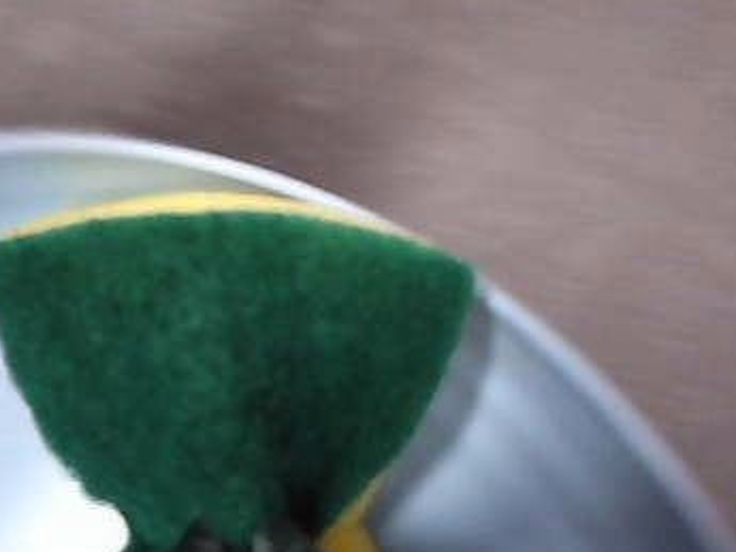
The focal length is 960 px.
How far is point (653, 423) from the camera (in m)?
0.293
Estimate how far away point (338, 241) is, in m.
0.137
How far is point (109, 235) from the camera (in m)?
0.137
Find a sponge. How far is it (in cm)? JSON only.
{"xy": [225, 356], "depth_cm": 13.1}
